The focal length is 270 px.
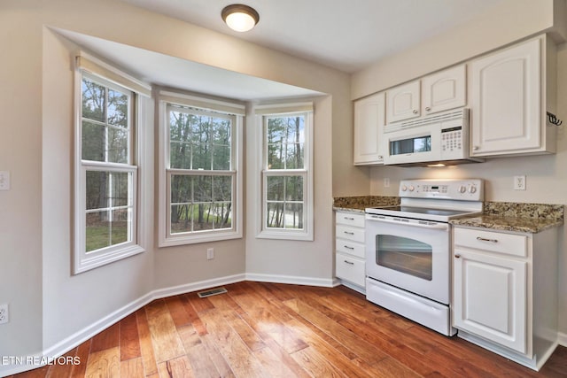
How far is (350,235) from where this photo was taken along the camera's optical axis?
283cm

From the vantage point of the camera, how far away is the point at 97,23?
1.80m

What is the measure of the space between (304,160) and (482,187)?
1694 millimetres

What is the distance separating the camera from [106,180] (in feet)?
7.27

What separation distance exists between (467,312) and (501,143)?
4.10 ft

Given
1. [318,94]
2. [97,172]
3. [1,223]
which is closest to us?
[1,223]

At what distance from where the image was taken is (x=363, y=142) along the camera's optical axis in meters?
3.03

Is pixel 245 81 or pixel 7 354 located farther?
pixel 245 81

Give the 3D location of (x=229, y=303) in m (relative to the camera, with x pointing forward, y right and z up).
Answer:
(2.54, -0.52, -1.09)

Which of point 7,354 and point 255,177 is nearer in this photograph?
point 7,354

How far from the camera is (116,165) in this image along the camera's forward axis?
226 centimetres

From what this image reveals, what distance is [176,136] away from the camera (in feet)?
9.14

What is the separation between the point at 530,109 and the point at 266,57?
208cm

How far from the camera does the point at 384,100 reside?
9.20 ft

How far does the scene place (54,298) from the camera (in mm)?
1755

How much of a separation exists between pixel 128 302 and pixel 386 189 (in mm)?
2873

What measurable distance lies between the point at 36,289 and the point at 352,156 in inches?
116

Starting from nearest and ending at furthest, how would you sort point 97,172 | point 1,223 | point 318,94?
point 1,223, point 97,172, point 318,94

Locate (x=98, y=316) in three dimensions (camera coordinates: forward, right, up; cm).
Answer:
(207, -144, -99)

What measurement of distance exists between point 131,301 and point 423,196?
2948 millimetres

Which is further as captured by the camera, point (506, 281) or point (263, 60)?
point (263, 60)

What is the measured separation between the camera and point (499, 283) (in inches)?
67.8

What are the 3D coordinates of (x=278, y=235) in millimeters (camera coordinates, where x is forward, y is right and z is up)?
(3092, -57, -535)
